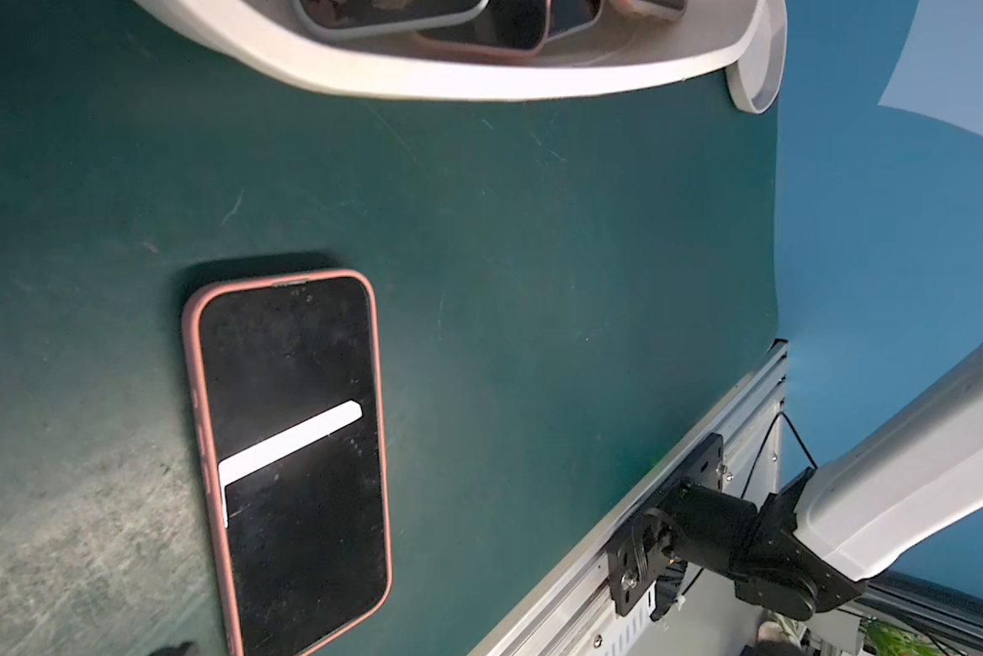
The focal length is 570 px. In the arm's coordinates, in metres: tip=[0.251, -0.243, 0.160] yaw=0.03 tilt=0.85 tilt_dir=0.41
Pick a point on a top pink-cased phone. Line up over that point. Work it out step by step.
Top pink-cased phone: at (214, 291)
Where the gripper would land: (173, 423)
Offset right in the picture ≈ 0.014 m
Offset up in the picture ≈ 0.042 m
Picture right, in the arm's axes = (cos(yaw), sin(yaw)) = (cos(0.03), sin(0.03)) = (1.000, 0.030)
Picture up, in the arm's axes = (-sin(yaw), cos(yaw)) = (-0.030, 1.000)
Move = offset right × picture right + offset up × picture up = 0.014 × (1.000, 0.030) + 0.042 × (-0.030, 1.000) = (0.013, 0.042) m
Goal = tip + move = (0.251, -0.243) + (0.013, 0.042) = (0.264, -0.201) m
Distance to move = √(0.013² + 0.042²) = 0.044 m
Lined up already (within 0.02 m)? 0.044 ≥ 0.02, so no
